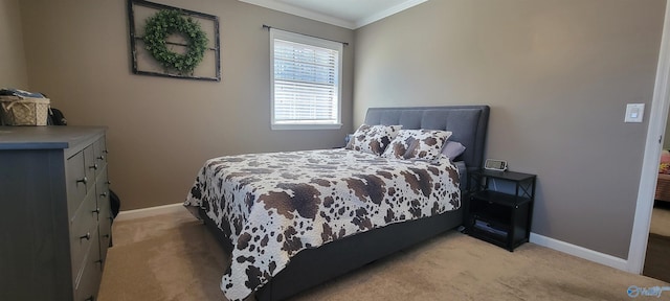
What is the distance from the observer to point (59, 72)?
8.41ft

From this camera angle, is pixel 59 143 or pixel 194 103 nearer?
pixel 59 143

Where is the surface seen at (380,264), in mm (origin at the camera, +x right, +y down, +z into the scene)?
(335, 844, 2145)

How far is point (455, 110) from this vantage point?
9.77 ft

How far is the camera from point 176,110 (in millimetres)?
3109

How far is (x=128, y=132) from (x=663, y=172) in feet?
19.9

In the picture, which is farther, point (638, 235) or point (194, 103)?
point (194, 103)

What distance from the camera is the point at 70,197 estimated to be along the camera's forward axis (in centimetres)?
104

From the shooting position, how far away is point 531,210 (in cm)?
255

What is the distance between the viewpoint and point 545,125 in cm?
245

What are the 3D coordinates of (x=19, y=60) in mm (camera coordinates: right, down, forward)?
(-2488, -714, 2297)

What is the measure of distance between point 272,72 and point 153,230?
2169 mm

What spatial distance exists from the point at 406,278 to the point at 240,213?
1176 mm

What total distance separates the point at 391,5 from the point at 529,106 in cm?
205

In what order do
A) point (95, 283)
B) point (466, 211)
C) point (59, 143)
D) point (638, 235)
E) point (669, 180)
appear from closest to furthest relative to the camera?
point (59, 143)
point (95, 283)
point (638, 235)
point (466, 211)
point (669, 180)

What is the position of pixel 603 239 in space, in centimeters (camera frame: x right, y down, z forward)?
(202, 67, 219)

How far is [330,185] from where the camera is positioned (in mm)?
1826

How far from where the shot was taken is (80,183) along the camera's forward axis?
1.22 metres

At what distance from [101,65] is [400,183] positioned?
9.56ft

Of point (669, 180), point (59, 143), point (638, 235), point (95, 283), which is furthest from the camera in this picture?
point (669, 180)

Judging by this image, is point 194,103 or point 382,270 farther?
point 194,103

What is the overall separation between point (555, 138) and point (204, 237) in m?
3.09

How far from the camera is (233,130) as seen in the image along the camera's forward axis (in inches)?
137
